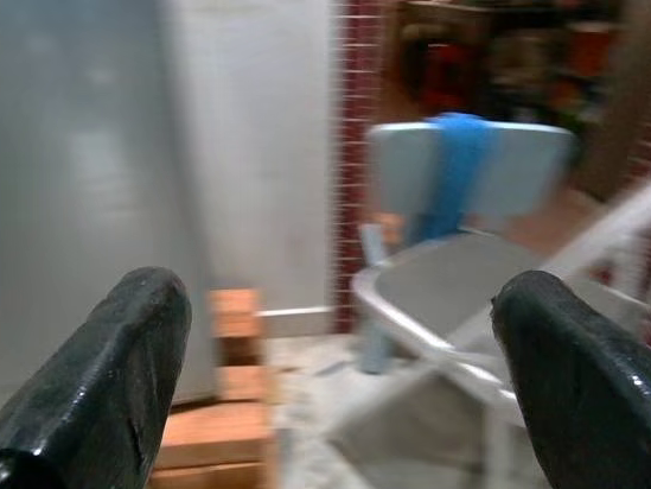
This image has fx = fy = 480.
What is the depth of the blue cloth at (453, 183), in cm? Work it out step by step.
Actual size ≈ 23.6 cm
Opposite edges: (448, 234), (462, 114)
Size in the image = √((462 − 448)² + (234 − 114)²) = 121 px
Depth = focal length × actual size ÷ size in the image = 480 × 23.6 ÷ 121 = 93.6 cm
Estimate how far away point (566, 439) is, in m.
0.075
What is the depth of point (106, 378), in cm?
6.4
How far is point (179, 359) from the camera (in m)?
0.095
